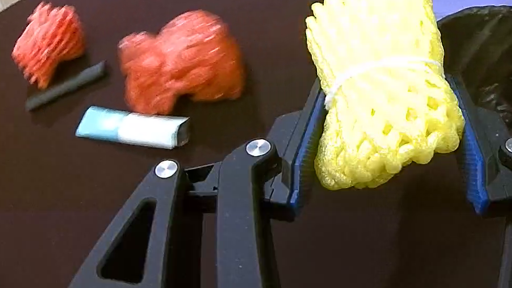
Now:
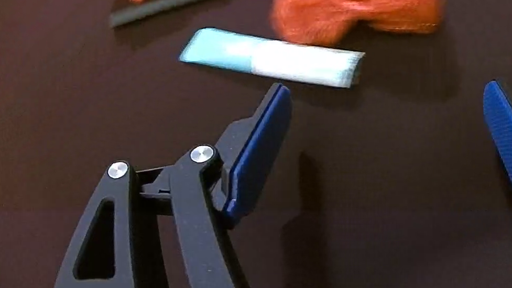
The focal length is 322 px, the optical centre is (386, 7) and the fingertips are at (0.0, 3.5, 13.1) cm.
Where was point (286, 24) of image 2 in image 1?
[136, 101]
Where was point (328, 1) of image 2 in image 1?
[158, 81]
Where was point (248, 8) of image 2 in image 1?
[117, 88]
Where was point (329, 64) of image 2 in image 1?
[164, 129]
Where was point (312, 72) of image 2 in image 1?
[154, 137]
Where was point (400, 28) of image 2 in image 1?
[212, 96]
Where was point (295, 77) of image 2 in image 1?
[145, 142]
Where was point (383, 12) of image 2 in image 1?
[194, 86]
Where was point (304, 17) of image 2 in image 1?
[146, 95]
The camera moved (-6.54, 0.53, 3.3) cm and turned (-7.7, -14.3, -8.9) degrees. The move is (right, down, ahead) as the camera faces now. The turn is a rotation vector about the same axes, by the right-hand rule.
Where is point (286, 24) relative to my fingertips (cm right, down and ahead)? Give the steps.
Same point in image 1: (136, 101)
Lens distortion: too large to triangulate
Depth ≈ 14.5 cm
Right of the camera ≈ -4.7 cm
Down from the camera ≈ 0.8 cm
Offset = (right, down, depth) - fingertips = (-4.7, 0.8, 14.5) - (0.0, 3.5, 13.1) = (-4.7, -2.7, 1.4) cm
Between the fingers? no
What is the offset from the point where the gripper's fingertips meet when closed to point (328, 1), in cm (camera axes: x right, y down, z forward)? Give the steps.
Same point in image 1: (158, 81)
Lens distortion: too large to triangulate
Depth ≈ 14.0 cm
Right of the camera = (x - centre x) × depth / focal length = (328 - 386) × 14.0 / 322 = -2.5 cm
Down from the camera = (y - centre y) × depth / focal length = (1 - 7) × 14.0 / 322 = -0.3 cm
Offset = (right, down, depth) - fingertips = (-2.5, -0.3, 14.0) - (0.0, 3.5, 13.1) = (-2.5, -3.8, 0.9) cm
Between the fingers? no
